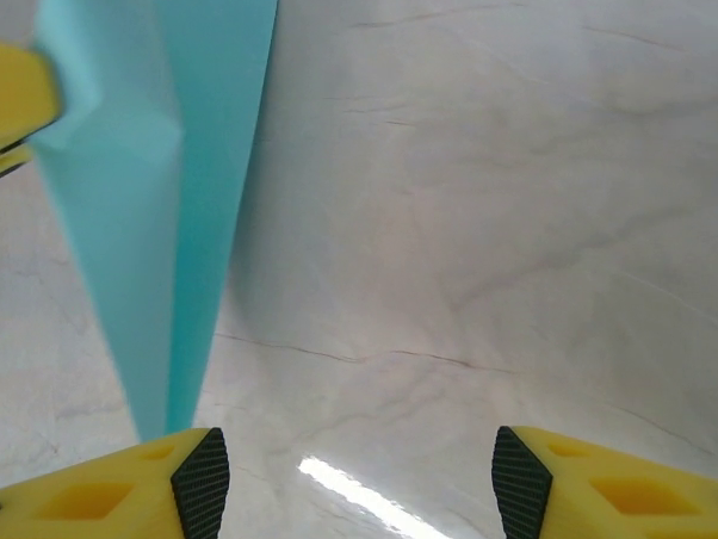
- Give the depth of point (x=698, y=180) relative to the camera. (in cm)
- 11.6 cm
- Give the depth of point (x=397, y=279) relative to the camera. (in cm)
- 15.5 cm
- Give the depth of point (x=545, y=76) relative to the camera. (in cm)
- 13.6 cm
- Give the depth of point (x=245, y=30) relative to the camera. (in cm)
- 19.5 cm
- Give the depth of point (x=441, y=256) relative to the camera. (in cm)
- 14.8 cm
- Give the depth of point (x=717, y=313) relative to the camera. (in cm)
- 11.2 cm
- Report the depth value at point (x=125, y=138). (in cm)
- 12.1 cm
